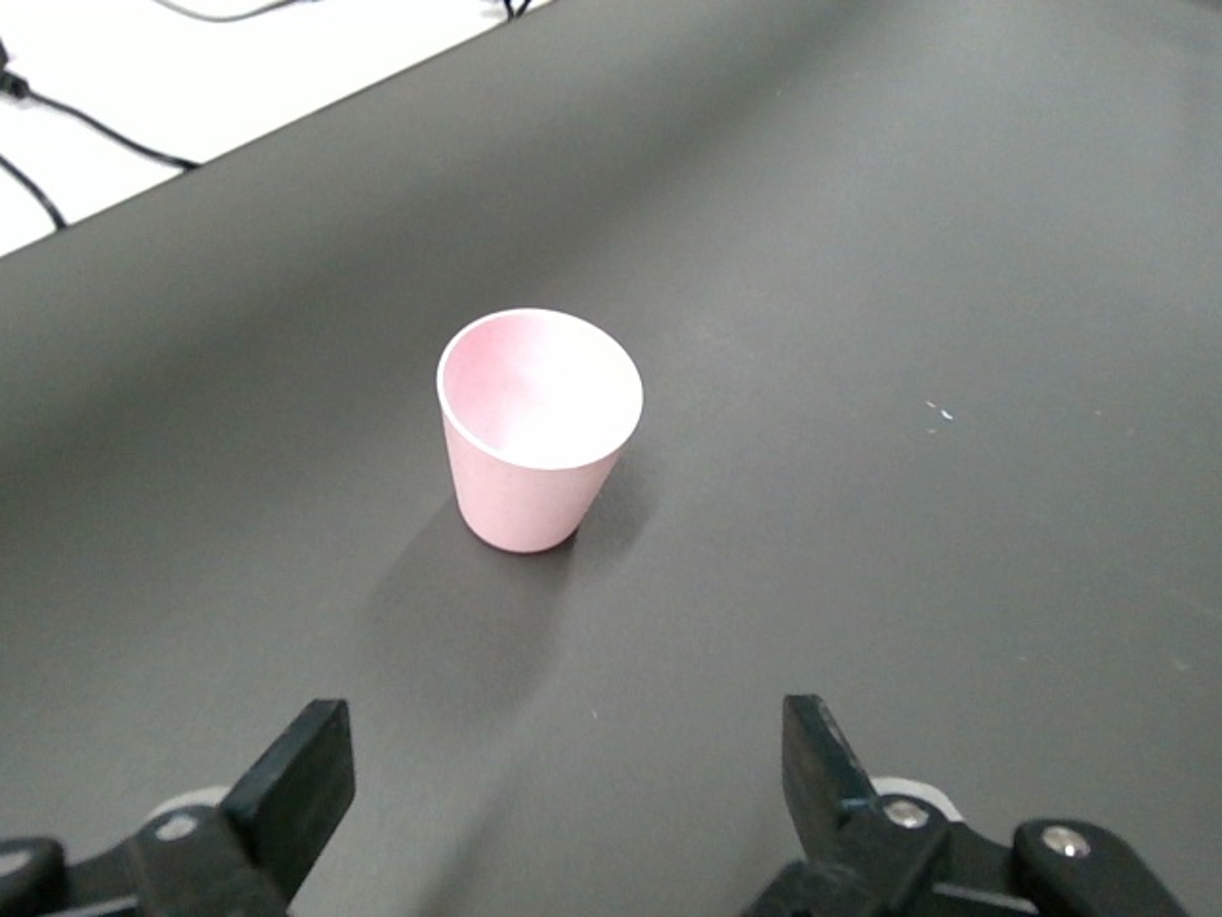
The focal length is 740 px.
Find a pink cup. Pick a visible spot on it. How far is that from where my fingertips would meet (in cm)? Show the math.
Where the fingertips would meet: at (570, 746), depth ≈ 16.4 cm
Pink cup: at (541, 392), depth ≈ 31.8 cm
Ahead = object depth − fingertip depth = 31.8 − 16.4 = 15.4 cm
Right of the fingertips ≈ -2.2 cm
Down from the fingertips ≈ -9.4 cm
Straight-line distance = √(ahead² + right² + down²) = √(15.4² + (-2.2)² + (-9.4)²) = 18.2 cm
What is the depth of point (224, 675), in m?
0.268
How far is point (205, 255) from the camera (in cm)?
38.7
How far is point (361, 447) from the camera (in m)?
0.337
